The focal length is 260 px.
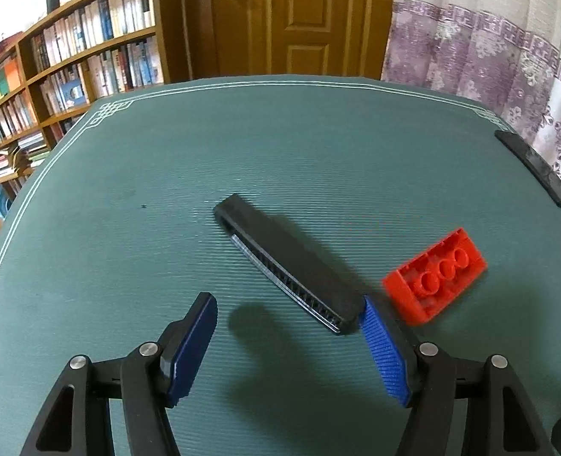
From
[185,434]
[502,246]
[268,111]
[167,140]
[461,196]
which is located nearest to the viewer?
[185,434]

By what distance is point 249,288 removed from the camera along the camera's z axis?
144 millimetres

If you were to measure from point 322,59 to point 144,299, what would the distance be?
3.815 feet

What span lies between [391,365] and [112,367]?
9.6 cm

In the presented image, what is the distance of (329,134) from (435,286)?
0.607 ft

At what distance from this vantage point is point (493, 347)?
11.0cm

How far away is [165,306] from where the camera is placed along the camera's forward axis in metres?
0.14

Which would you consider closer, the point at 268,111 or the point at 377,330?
the point at 377,330

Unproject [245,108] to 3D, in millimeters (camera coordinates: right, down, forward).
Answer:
(-42, -141, 287)

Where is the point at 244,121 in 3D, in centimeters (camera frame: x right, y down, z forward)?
(-3.9, -11.4, 26.5)

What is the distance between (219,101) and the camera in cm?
30.3

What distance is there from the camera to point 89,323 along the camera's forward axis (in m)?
0.12

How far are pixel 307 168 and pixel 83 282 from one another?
194 millimetres

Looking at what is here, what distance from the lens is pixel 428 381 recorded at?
58mm

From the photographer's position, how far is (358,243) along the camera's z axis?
0.535 ft

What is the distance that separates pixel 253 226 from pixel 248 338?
0.06 m

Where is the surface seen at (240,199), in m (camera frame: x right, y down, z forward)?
(-0.025, -0.018, 0.164)

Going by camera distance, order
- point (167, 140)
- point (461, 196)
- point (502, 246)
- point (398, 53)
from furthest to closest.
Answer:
point (398, 53)
point (167, 140)
point (461, 196)
point (502, 246)

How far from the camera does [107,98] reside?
1.192 ft

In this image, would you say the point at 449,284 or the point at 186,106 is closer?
the point at 449,284

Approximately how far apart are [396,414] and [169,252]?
0.16m

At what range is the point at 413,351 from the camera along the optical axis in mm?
72

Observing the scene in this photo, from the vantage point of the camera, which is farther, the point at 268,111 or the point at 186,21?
the point at 186,21
